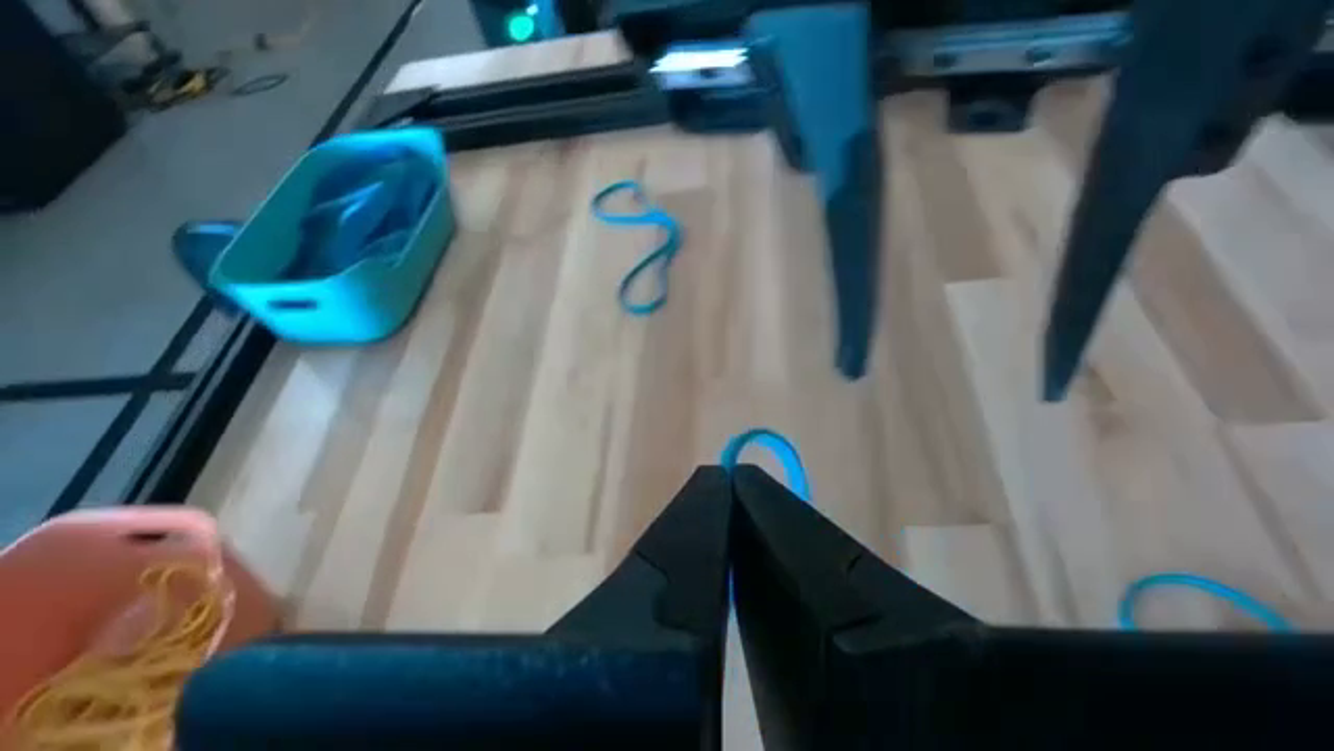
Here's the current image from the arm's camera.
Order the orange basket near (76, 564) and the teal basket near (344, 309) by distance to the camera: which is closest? the orange basket
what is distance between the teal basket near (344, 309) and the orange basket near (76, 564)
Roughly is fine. about 17 cm
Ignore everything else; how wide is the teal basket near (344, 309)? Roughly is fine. about 17 cm
